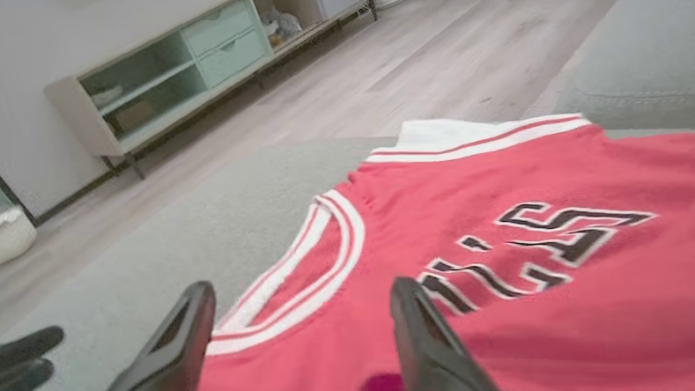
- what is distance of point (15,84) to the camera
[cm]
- About 178 centimeters.
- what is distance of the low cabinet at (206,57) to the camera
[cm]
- About 210 centimeters.
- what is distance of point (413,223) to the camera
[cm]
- About 26 centimeters.
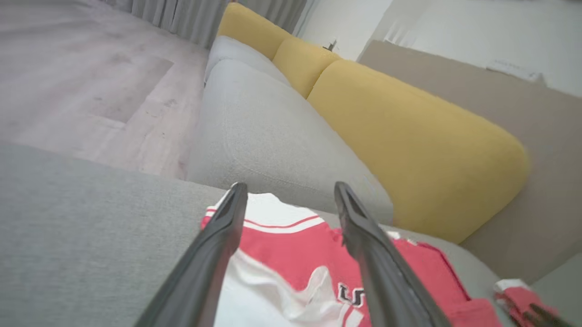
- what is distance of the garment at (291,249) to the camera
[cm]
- About 24 centimeters.
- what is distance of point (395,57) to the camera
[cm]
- About 131 centimeters.
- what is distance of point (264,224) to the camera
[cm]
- About 25 centimeters.
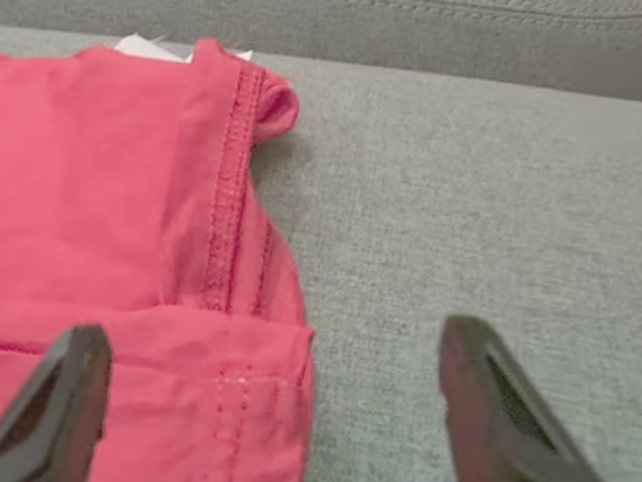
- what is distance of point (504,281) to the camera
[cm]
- About 20 centimeters.
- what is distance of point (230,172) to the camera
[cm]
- About 19 centimeters.
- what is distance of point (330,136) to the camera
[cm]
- About 24 centimeters.
